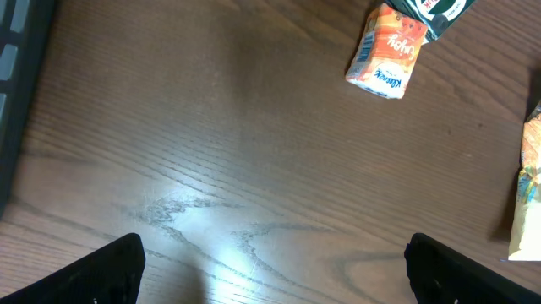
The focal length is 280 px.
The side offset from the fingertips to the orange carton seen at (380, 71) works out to 0.100 metres right.
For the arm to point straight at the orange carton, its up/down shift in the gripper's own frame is 0.029 metres up.
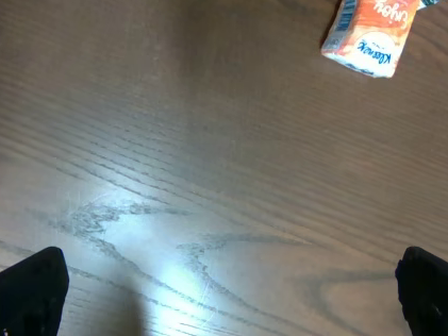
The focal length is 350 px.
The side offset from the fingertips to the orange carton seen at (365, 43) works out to 0.100 metres right.
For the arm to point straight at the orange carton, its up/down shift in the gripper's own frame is 0.029 metres up.
